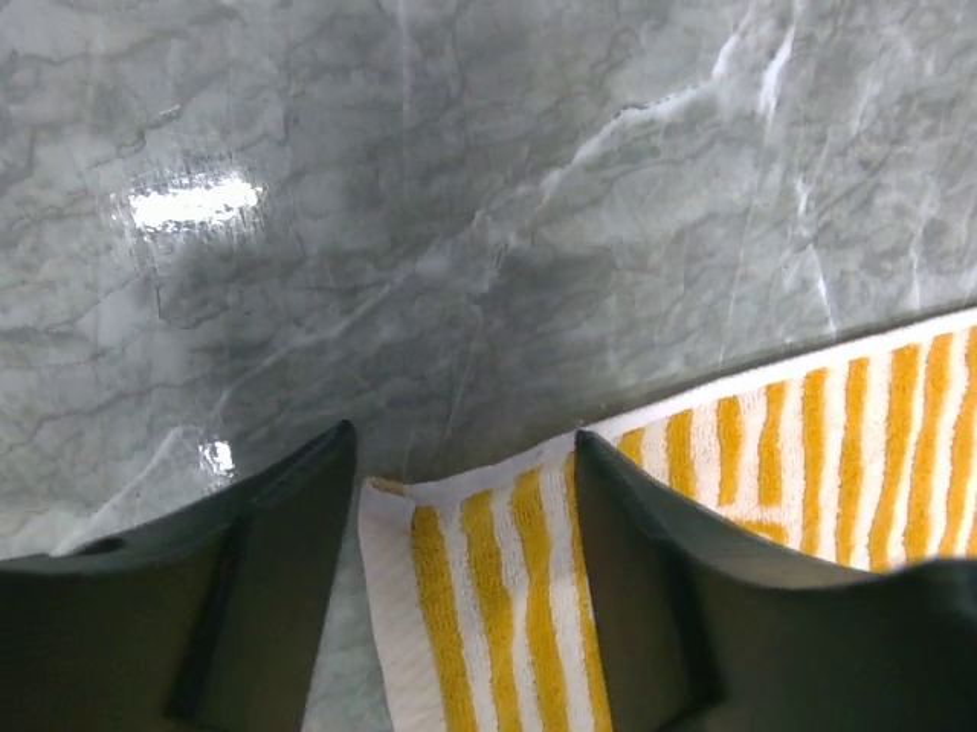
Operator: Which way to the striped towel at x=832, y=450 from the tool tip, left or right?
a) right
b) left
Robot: a
